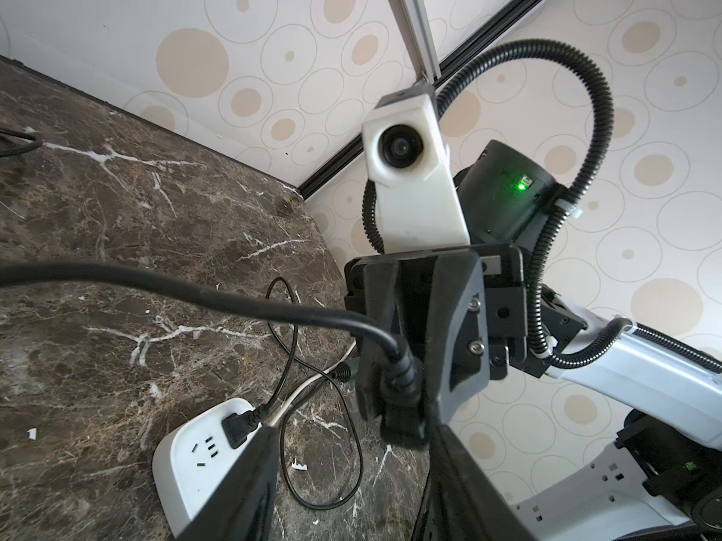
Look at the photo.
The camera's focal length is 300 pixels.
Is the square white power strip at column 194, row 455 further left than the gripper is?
yes
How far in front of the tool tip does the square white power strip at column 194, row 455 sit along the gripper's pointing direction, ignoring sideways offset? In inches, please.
4
